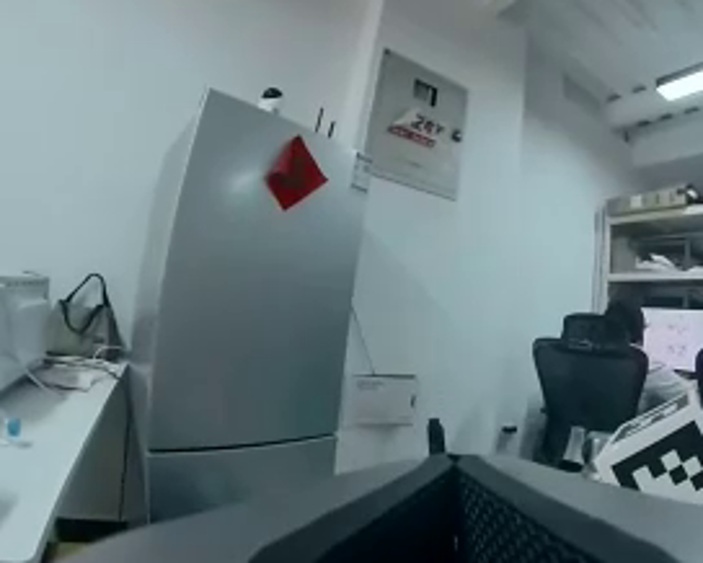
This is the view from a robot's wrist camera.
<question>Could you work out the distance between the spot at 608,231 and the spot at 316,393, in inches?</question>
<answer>96.7 in.</answer>
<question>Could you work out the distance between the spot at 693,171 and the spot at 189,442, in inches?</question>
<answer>153.9 in.</answer>
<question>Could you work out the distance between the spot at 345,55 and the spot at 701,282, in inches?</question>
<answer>100.9 in.</answer>
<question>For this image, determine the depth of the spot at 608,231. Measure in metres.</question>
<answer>2.407 m.</answer>
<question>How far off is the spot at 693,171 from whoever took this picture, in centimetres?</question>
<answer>247.1 cm.</answer>
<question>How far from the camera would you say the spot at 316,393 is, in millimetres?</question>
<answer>1076 mm.</answer>
